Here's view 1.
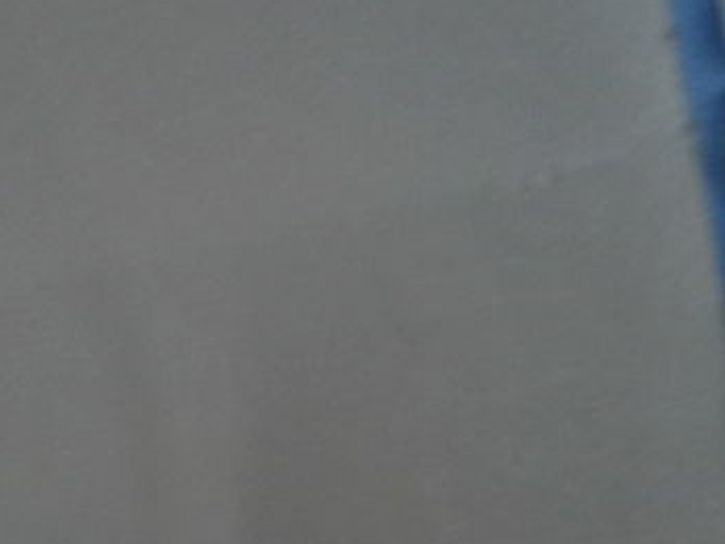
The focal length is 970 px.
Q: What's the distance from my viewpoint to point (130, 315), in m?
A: 0.16 metres
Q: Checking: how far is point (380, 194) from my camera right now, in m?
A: 0.16 metres
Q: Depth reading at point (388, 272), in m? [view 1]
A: 0.16 metres
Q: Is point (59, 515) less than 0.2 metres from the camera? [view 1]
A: yes
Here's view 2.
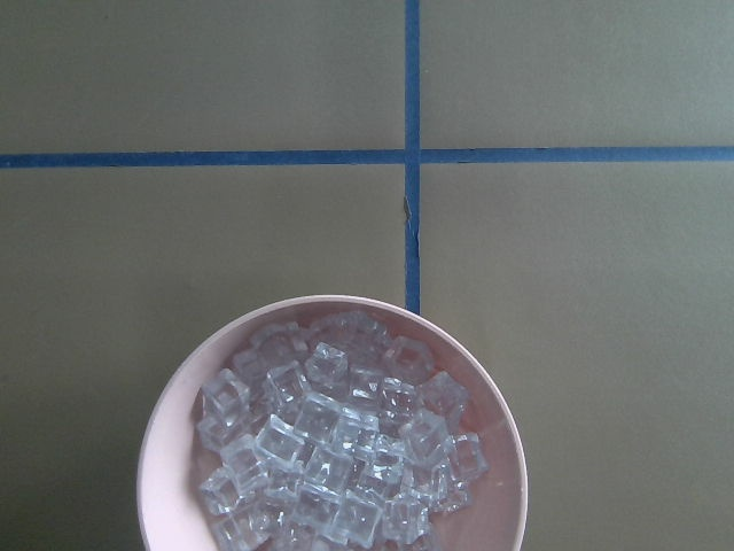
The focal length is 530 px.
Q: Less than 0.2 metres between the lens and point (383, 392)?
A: no
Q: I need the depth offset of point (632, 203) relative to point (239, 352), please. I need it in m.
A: 0.05 metres
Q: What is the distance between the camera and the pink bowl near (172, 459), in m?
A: 0.30 metres
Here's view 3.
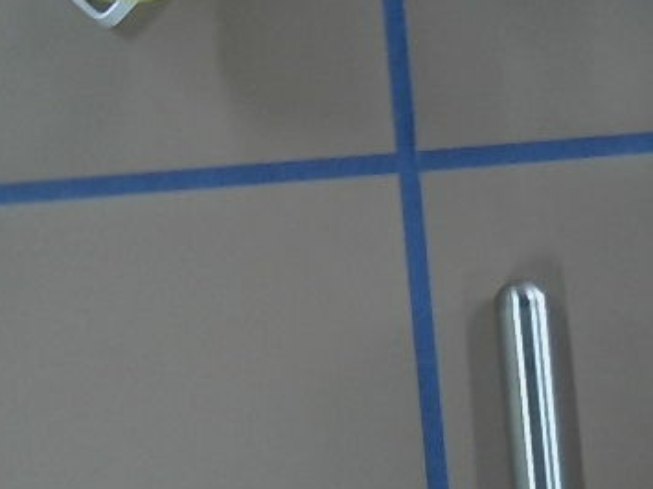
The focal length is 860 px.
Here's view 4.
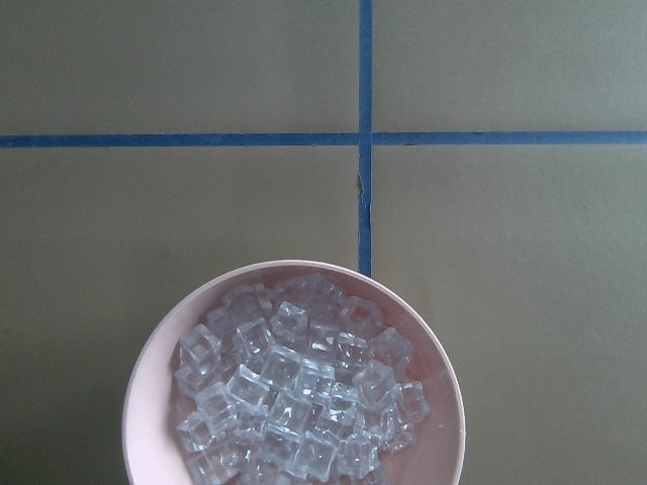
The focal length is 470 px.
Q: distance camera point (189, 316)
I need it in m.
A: 0.30 metres
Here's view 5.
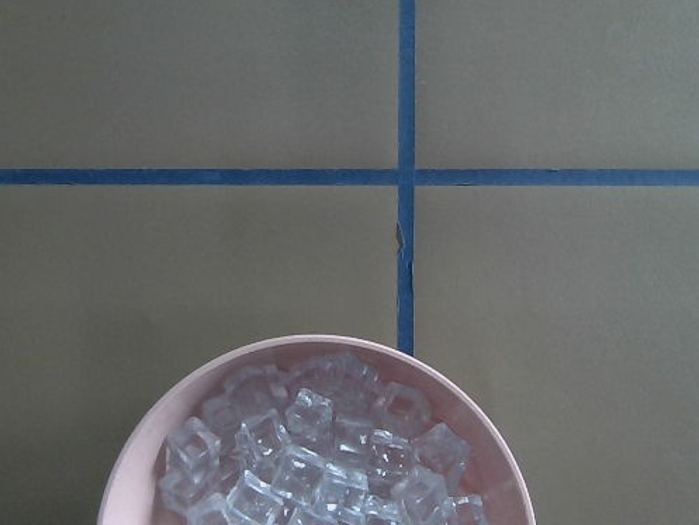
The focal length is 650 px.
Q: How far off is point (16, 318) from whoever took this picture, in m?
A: 0.40 metres
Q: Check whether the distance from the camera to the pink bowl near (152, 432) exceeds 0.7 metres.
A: no
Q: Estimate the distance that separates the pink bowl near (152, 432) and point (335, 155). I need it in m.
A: 0.20 metres
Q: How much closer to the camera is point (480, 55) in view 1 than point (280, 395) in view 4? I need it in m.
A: 0.15 metres
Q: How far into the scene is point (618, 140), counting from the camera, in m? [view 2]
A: 0.37 metres
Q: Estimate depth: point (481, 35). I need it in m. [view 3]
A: 0.39 metres
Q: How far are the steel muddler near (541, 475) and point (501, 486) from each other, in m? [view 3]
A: 0.02 metres
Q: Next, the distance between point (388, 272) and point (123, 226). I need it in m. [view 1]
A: 0.04 metres
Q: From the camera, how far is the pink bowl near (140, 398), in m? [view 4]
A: 0.29 metres
